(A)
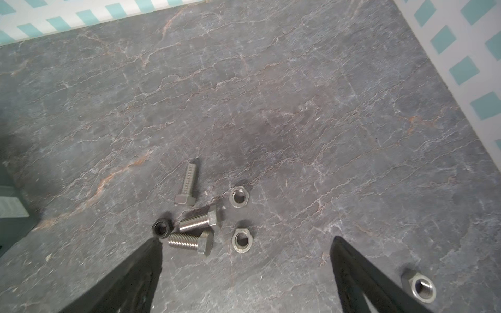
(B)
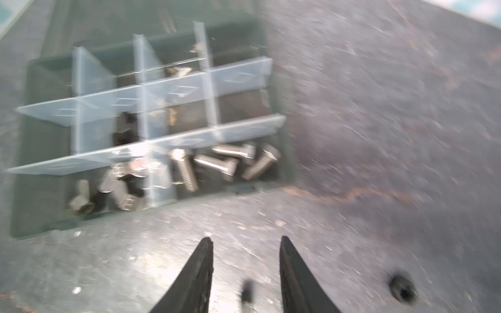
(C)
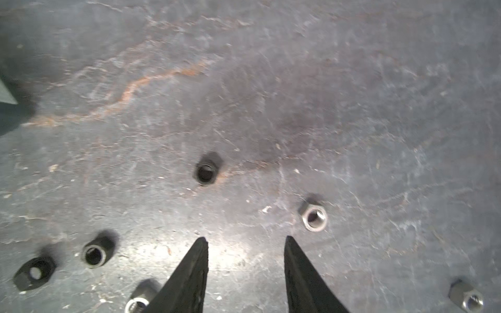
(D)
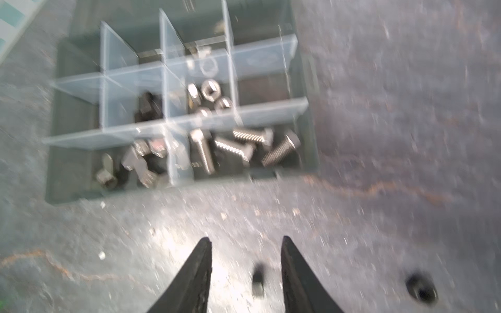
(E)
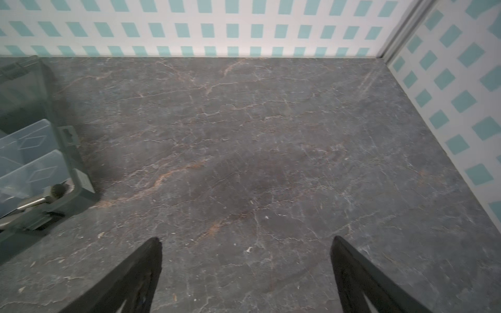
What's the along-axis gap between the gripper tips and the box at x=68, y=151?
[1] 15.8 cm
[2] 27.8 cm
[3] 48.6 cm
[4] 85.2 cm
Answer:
[1]
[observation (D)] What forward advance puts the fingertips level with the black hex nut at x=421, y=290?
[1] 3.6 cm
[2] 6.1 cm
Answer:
[1]
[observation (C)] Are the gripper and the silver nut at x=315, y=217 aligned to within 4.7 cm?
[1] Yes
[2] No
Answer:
[2]
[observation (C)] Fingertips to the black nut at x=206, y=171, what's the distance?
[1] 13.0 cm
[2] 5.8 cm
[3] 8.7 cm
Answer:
[3]
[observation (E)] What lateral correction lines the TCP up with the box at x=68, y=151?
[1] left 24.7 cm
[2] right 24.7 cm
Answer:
[1]
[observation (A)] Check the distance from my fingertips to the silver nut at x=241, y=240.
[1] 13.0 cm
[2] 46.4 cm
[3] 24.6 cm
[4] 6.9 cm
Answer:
[1]
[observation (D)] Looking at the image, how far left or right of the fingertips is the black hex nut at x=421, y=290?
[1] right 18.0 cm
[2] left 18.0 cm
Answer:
[1]
